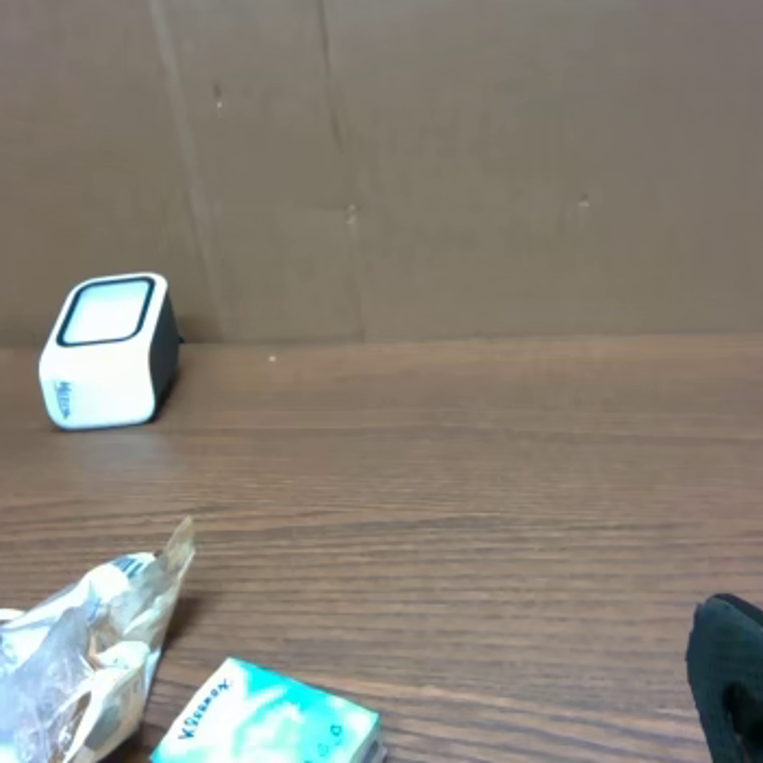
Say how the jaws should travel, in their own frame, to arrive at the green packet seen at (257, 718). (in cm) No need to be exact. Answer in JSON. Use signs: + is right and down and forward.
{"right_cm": -4, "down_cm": 16, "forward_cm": 11}
